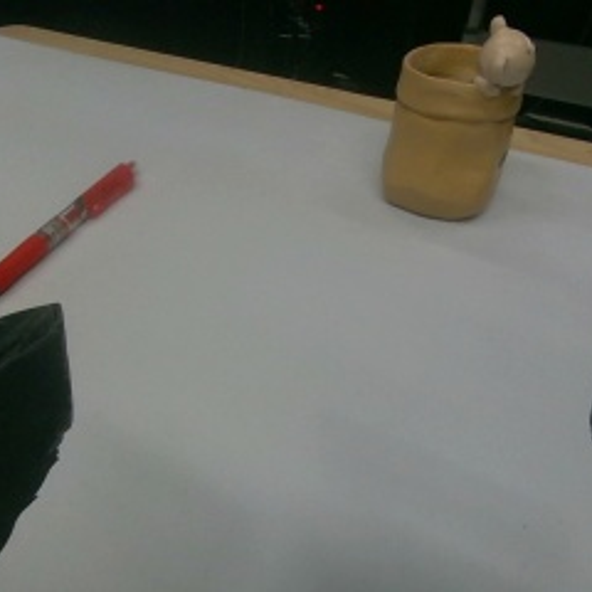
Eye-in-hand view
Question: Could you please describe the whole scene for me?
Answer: A red pen lies on a pale white-grey surface, and a tan cup with a small animal figure on its rim stands farther back. A dark gripper finger reaches in from the left edge. The background beyond the wooden table edge is dark.

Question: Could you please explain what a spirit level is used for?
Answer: A spirit level is used to check whether a surface is truly horizontal or vertical.

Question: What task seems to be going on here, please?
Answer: The robot may be about to pick up the red pen and put it in the cup, though it is not clear from this photo alone.

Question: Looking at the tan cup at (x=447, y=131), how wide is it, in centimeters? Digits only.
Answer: 6.4

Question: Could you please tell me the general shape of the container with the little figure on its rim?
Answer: Roughly cylindrical, open at the top

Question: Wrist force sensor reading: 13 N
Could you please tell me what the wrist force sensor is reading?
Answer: The wrist force sensor reads 13 N.

